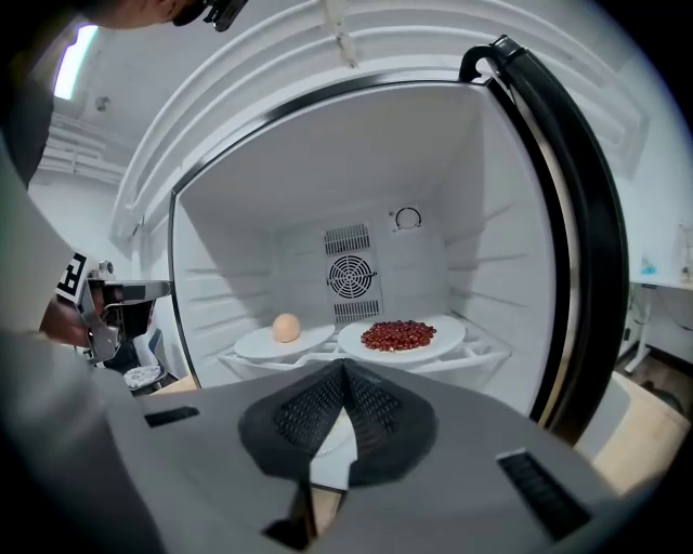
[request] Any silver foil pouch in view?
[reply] Nope
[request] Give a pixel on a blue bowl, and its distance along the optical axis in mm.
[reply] Not in this picture
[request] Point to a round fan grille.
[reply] (351, 275)
